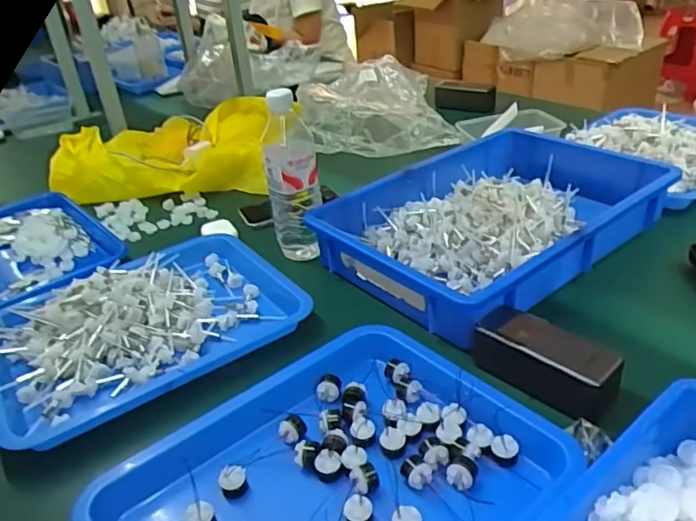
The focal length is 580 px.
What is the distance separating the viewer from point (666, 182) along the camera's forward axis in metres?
0.765

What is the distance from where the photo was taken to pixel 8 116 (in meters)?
1.703

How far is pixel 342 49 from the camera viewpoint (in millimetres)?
2191

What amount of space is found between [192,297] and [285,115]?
260mm

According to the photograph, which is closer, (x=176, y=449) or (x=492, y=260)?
(x=176, y=449)

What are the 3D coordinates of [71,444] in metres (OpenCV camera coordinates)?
(-0.263, 0.175, 0.552)

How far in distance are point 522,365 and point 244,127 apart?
2.885 feet

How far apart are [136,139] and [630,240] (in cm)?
96.8

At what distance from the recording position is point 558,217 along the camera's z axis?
0.780 metres

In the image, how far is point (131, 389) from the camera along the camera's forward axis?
602mm

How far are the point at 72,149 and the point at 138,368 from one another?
2.113 ft

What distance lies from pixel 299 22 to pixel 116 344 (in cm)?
170.1

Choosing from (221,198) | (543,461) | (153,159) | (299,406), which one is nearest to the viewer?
(543,461)

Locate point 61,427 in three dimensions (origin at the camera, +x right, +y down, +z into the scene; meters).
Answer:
(-0.269, 0.157, 0.543)

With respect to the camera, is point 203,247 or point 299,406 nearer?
point 299,406

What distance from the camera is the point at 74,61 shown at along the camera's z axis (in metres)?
1.599

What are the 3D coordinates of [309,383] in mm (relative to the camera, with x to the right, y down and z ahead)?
(-38, 120, 568)

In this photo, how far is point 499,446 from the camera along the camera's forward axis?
0.479 meters

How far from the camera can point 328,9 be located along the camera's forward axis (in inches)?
82.74

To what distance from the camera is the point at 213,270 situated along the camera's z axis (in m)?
0.792

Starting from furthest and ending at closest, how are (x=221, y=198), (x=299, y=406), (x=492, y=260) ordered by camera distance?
(x=221, y=198), (x=492, y=260), (x=299, y=406)

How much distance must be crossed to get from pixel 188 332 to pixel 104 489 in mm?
223

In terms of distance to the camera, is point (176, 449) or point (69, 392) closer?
point (176, 449)
